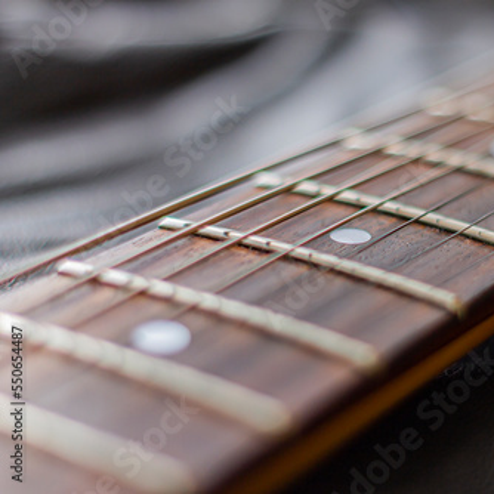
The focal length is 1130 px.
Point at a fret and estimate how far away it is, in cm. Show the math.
Position in the image: (238, 314)
Edges: (67, 261), (377, 358)
Size in the image = √((377 - 67)² + (358 - 261)²) = 325 px
Physical size ≈ 4.0 cm
Distance = focal length × physical size / size in the image = 1130 × 4.0 / 325 = 13.9 cm
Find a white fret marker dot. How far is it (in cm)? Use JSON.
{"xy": [160, 337], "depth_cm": 13.8}
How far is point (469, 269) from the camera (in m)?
0.153
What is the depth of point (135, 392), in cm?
13.0
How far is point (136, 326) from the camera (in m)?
0.140
